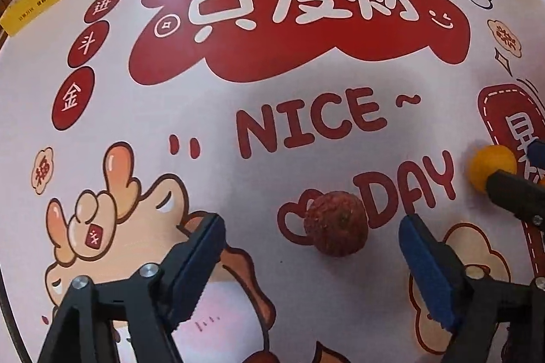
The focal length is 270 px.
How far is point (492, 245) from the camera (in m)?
0.136
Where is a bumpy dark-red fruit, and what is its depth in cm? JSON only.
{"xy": [336, 223], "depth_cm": 11.3}
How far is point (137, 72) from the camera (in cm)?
16.8
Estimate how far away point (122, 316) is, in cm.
5.3
